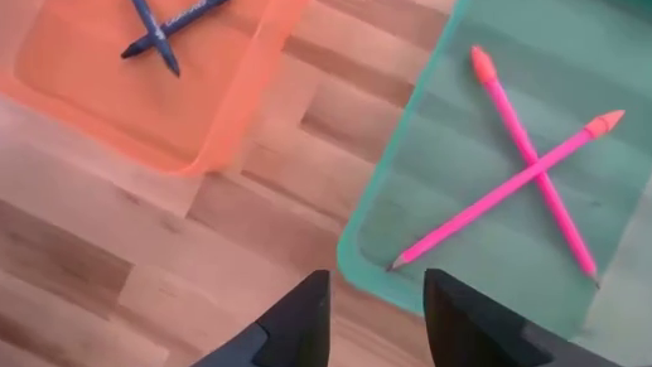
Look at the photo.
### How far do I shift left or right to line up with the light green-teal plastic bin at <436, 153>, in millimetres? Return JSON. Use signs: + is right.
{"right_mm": 54}

